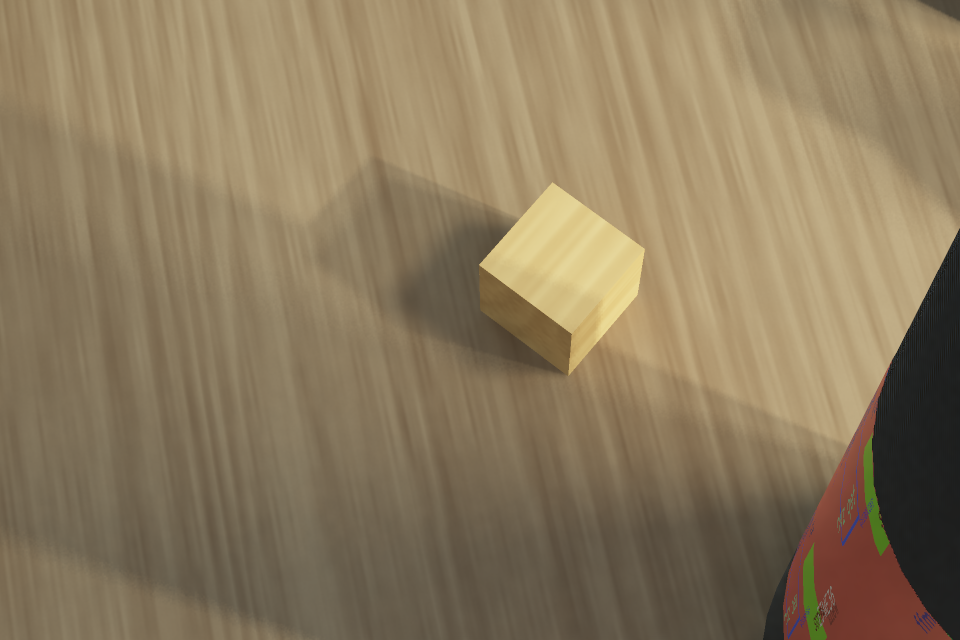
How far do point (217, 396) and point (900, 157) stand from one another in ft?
0.632

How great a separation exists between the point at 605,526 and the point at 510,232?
77mm

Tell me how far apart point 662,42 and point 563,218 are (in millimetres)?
79

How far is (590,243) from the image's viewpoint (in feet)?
1.600

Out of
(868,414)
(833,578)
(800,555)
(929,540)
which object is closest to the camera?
(929,540)

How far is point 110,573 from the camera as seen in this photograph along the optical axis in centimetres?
48.7

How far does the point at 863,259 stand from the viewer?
1.697ft

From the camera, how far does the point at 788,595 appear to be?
17.06 inches

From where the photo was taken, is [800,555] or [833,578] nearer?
[833,578]

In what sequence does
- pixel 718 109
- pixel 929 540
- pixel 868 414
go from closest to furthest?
pixel 929 540 → pixel 868 414 → pixel 718 109

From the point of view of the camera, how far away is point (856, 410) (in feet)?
1.645

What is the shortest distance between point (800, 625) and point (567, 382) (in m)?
0.111

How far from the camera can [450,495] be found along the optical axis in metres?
0.494

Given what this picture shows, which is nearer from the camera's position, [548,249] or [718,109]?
[548,249]

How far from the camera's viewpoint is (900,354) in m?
0.322

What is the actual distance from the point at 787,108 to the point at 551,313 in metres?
0.102

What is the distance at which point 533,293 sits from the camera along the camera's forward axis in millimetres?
483

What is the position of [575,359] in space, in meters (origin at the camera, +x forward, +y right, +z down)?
(0.500, 0.024, 0.010)

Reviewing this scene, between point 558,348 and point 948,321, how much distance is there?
22.2 centimetres

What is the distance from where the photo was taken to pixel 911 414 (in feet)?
0.990

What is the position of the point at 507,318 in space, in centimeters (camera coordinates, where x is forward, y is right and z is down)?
(50.3, 0.7, 0.0)

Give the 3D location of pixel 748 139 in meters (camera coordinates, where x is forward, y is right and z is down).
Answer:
(0.531, 0.072, -0.049)
